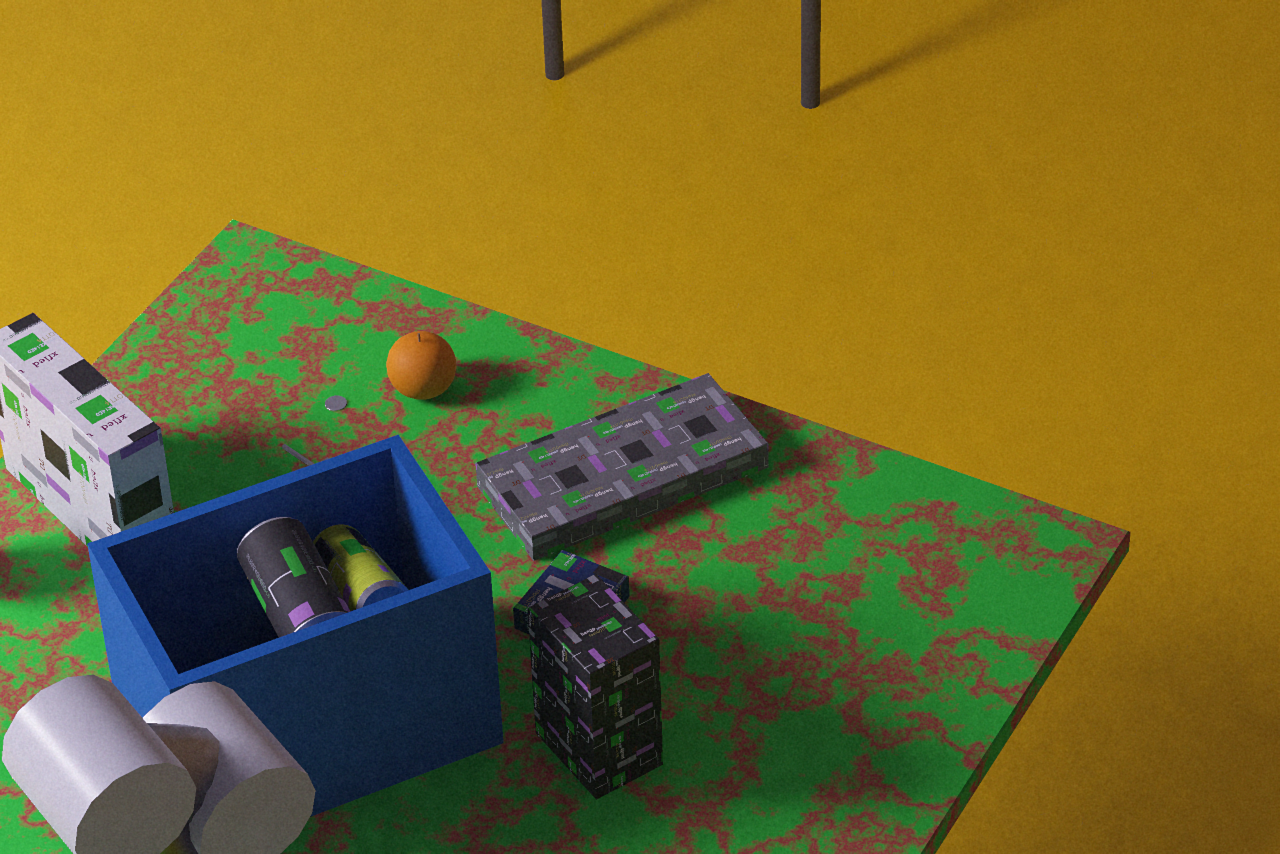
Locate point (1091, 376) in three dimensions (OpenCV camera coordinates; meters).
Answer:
(0.600, -0.067, 4.961)

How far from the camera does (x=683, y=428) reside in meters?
3.660

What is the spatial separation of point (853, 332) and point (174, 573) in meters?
1.849

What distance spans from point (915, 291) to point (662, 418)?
4.854 ft

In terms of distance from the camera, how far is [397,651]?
128.50 inches

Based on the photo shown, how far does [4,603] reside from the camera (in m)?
3.554

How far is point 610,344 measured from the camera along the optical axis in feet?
16.511

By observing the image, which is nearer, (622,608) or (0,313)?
(622,608)

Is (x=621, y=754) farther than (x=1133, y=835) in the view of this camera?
No

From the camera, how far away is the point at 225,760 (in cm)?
287.6

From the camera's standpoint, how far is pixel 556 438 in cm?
365.4

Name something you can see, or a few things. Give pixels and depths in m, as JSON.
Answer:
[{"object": "box", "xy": [596, 685], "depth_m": 3.255}]

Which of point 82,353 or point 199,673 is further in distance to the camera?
point 82,353

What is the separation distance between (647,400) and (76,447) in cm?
56.9

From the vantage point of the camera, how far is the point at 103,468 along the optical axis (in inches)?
136.68

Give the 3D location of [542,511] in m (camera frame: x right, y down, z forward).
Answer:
(-0.093, 0.081, 3.579)

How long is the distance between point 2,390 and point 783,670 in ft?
2.628

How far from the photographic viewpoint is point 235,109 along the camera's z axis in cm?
543.2
